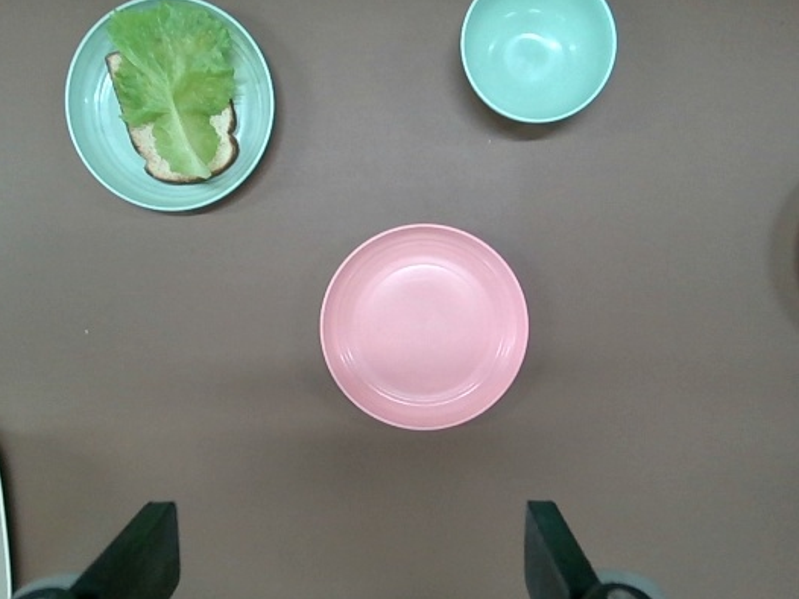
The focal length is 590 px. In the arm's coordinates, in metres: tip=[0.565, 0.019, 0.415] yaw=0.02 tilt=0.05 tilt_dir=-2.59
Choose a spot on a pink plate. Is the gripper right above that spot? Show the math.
Pink plate: at (424, 312)
Spot straight below the gripper: (398, 307)
Gap right in the picture: about 0.026 m
Gap up in the picture: about -0.006 m
Picture right, in the arm's axes = (cos(yaw), sin(yaw)) = (cos(0.02), sin(0.02)) = (1.000, 0.020)
Picture up, in the arm's axes = (-sin(yaw), cos(yaw)) = (-0.020, 1.000)
Move = gap right * picture right + gap up * picture up = 0.026 * (1.000, 0.020) + (-0.006) * (-0.020, 1.000) = (0.026, -0.005) m
New position = tip + move = (0.565, 0.019) + (0.026, -0.005) = (0.591, 0.014) m
Distance to move = sqrt(0.026^2 + (-0.005)^2) = 0.026 m
Lined up (within 0.02 m)? 0.026 >= 0.02, so no
